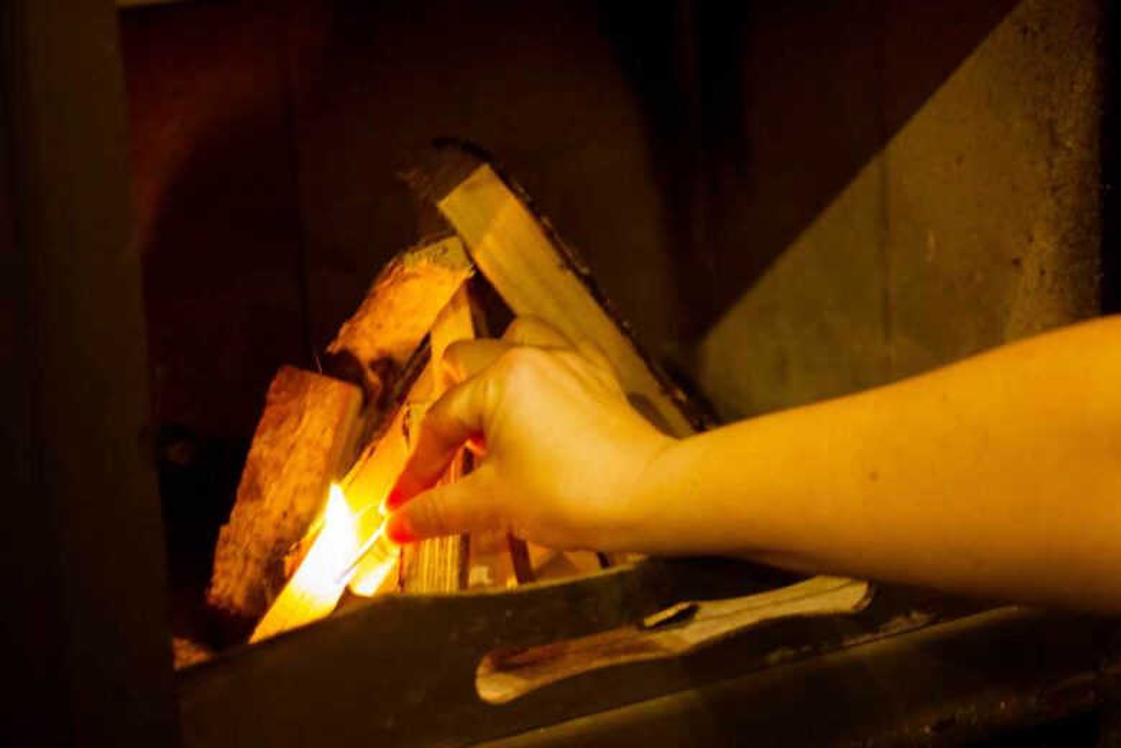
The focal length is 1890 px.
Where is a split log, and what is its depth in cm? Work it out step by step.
Location: (546, 281)
Edges: (440, 160), (684, 433)
Apparent size = √((684 - 440)² + (433 - 160)²) = 366 px
Actual size ≈ 21.0 cm
Depth = focal length × actual size / apparent size = 1890 × 21.0 / 366 = 108.4 cm
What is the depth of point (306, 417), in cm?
107.3
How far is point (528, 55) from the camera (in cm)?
129.3
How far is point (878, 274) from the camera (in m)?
1.21
